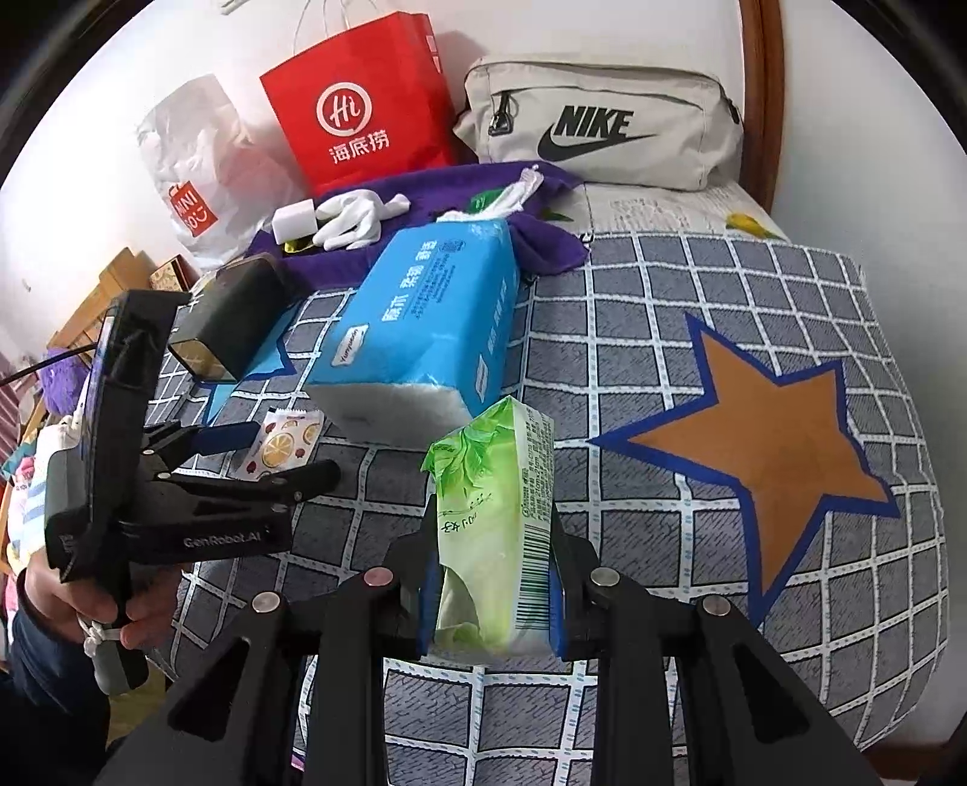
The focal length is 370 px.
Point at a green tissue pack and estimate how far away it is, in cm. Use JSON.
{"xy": [491, 468], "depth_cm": 9.9}
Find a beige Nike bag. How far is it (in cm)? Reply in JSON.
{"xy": [602, 121], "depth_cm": 31.6}
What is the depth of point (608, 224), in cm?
31.9
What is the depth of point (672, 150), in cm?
31.8
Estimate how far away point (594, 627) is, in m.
0.066
